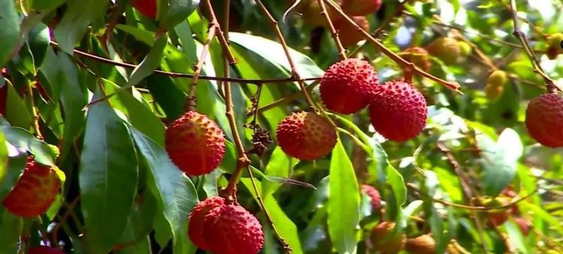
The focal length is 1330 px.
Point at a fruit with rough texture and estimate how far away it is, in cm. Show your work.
Location: (195, 143)
Endpoints: (179, 117), (212, 170)
Size in the image = sqrt((212 - 179)^2 + (170 - 117)^2) = 62 px
True size ≈ 3.2 cm
Distance = focal length * true size / size in the image = 1330 * 3.2 / 62 = 68.6 cm
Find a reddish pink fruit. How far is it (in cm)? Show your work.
Location: (398, 111)
Endpoints: (386, 82), (409, 138)
Size in the image = sqrt((409 - 386)^2 + (138 - 82)^2) = 61 px
True size ≈ 3.4 cm
Distance = focal length * true size / size in the image = 1330 * 3.4 / 61 = 74.1 cm
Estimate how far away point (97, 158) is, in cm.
72.3
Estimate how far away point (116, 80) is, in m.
0.842
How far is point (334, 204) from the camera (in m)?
0.840
